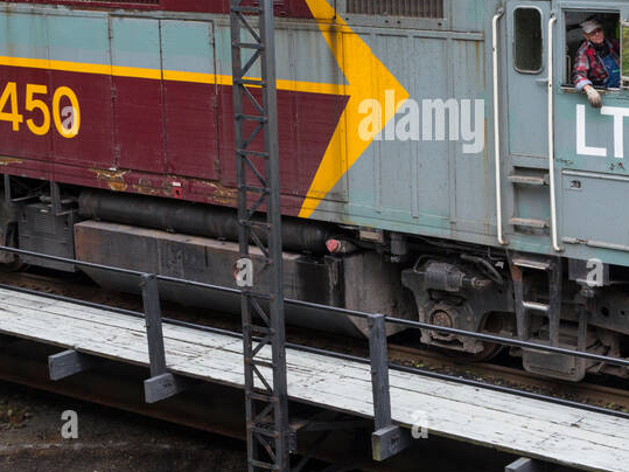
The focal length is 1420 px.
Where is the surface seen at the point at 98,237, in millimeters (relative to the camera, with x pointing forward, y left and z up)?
(15623, 2322, -13)

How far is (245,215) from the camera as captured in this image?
39.3 feet

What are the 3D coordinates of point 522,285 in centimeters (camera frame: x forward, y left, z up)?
(1228, -180, -43)

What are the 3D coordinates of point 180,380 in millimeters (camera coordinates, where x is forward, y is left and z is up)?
(13139, 1211, -1305)

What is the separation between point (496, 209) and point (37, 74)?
6171mm

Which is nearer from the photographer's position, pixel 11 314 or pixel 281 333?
pixel 281 333

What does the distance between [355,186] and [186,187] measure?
2.24 meters

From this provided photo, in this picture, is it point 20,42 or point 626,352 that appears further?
point 20,42

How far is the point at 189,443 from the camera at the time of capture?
14586mm

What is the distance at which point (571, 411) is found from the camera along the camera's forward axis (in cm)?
1114

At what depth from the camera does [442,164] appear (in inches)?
488

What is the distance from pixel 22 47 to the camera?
52.4ft

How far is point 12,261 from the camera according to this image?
16.7 metres

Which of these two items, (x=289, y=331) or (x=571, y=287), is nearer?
(x=571, y=287)

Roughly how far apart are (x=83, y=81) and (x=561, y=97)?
5.99 metres

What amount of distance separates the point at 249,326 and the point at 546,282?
8.55 feet

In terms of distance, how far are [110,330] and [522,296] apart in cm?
411

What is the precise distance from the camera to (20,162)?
53.3 feet

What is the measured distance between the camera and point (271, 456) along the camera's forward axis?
12924mm

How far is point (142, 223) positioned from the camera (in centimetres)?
1553

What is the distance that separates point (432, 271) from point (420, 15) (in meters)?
2.30
